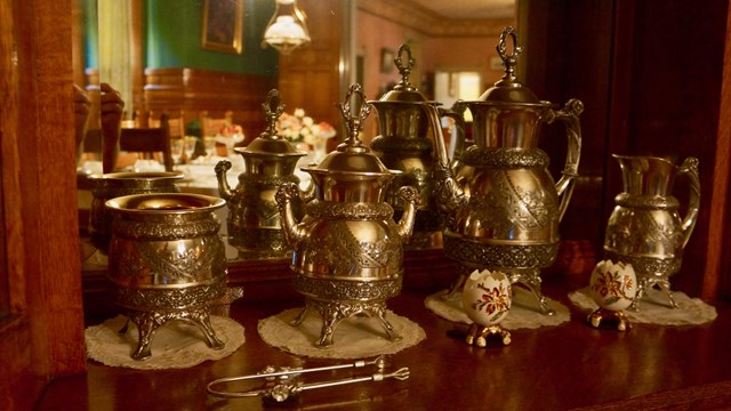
### Longest side of the silver tongs — how long?
~14.3 cm

### Guess the length of the silver sugar bowl with lid @ (x=347, y=232).
~20.3 cm

### How wide is the silver sugar bowl with lid @ (x=347, y=232) where the fingers would close on it?
~9.7 cm

### What length does the white crocheted doily @ (x=343, y=337) have?
~13.4 cm

